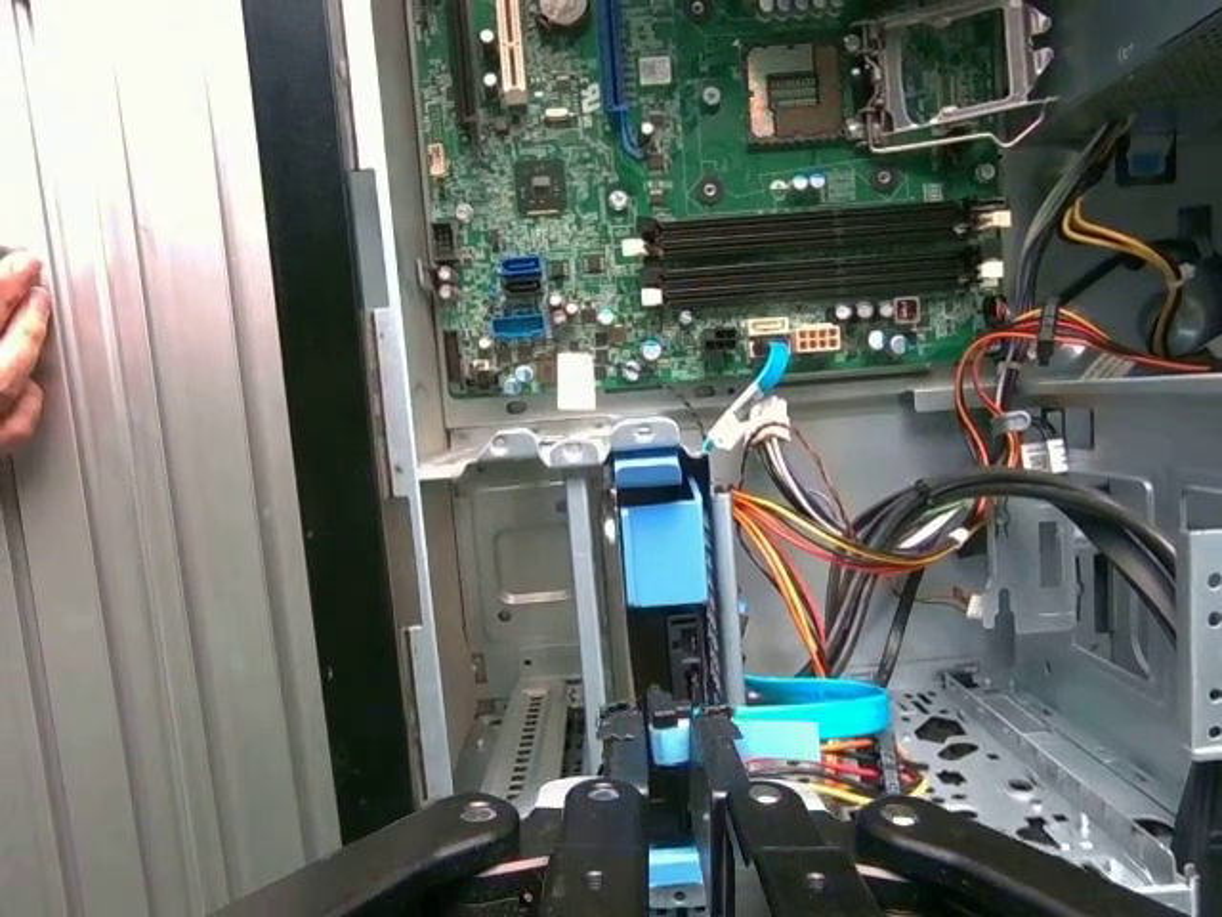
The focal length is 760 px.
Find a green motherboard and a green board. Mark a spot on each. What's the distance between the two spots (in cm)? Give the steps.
Green motherboard: pixel (663, 199), depth ≈ 31.9 cm
Green board: pixel (690, 65), depth ≈ 31.7 cm
Offset across the image ≈ 5.8 cm
Depth offset = 31.9 − 31.7 = 0.2 cm
Total distance = √(offset across the image² + depth offset²) = √(5.8² + 0.2²) = 5.8 cm
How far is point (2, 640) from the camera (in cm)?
34.8
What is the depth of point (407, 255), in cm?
28.8
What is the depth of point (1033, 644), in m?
0.325
